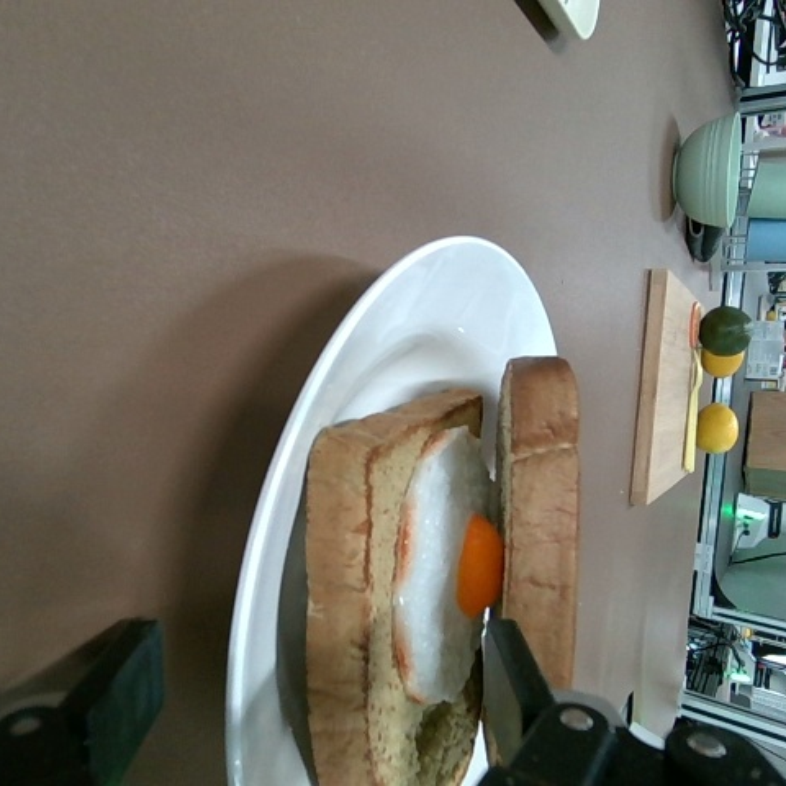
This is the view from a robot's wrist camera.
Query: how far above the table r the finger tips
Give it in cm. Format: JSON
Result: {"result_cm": 2.6}
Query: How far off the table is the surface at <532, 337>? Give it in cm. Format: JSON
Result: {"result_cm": 3.1}
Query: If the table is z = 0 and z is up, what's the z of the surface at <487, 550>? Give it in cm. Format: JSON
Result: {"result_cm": 4.6}
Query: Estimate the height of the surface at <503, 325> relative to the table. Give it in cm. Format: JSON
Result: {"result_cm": 2.7}
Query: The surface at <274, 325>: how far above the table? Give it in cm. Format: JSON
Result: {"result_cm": 0.0}
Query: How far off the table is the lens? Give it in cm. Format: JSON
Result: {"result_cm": 12.0}
